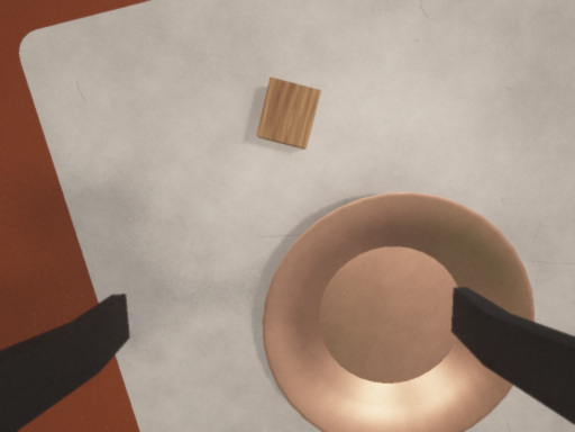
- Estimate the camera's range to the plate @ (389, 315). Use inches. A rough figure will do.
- 10 in
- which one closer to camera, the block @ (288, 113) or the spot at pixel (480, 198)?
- the block @ (288, 113)
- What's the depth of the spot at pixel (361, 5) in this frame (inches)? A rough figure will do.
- 9 in
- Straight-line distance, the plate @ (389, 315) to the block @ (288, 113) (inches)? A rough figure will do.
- 6 in
